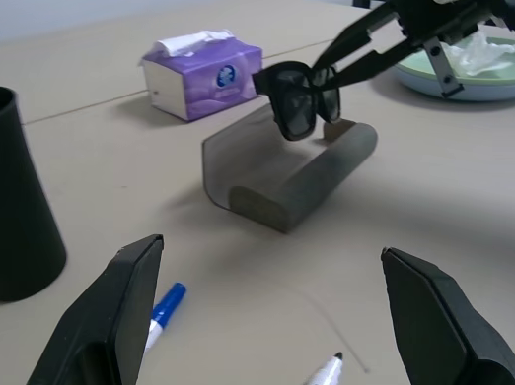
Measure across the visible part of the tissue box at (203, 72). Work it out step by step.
Physical size ~ 7.8 cm
Endpoints: (199, 48), (212, 113)
Size in pixels = sqrt((212 - 199)**2 + (113 - 48)**2) = 66 px
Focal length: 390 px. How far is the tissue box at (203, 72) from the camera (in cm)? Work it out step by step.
Distance from the camera = focal length * physical size / size in pixels = 390 * 7.8 / 66 = 46.1 cm
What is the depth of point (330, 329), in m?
0.23
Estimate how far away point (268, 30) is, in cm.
82.0
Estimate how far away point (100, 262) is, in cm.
29.1
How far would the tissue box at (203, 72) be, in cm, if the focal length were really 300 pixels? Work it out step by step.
Distance from the camera = focal length * physical size / size in pixels = 300 * 7.8 / 66 = 35.5 cm
